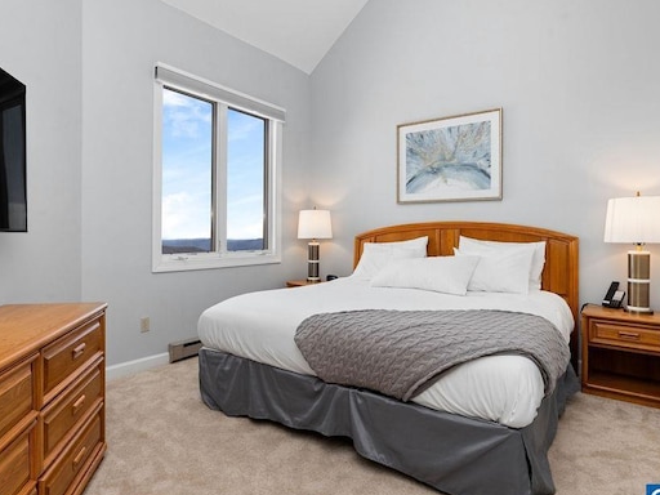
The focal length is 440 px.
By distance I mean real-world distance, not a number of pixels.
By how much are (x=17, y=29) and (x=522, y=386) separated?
2.98m

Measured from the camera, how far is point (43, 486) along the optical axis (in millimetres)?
1413

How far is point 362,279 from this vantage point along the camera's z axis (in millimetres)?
3798

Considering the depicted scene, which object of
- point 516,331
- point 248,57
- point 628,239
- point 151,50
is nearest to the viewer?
point 516,331

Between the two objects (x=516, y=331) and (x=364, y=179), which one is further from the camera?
(x=364, y=179)

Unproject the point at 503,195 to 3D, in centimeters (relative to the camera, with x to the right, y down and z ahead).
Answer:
(143, -43, 365)

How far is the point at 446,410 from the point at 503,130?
265cm

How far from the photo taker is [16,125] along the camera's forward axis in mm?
2080

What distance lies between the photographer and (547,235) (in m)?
3.42

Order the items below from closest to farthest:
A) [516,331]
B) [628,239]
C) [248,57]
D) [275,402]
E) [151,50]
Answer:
[516,331], [275,402], [628,239], [151,50], [248,57]

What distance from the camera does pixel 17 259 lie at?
2.33m

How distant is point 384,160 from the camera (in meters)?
4.31

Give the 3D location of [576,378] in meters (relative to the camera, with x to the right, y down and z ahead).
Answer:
(1.59, 0.84, 2.86)

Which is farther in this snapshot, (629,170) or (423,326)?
(629,170)

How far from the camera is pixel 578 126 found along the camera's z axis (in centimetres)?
333

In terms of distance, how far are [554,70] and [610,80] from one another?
392mm

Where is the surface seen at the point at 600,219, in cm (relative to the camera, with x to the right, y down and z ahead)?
(197, -20, 325)

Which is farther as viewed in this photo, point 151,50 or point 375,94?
point 375,94

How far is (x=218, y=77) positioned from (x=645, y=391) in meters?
3.96

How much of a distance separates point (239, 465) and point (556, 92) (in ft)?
11.1

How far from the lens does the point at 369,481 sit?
73.1 inches

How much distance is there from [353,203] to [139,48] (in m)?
2.32

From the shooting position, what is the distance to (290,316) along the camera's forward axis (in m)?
2.31
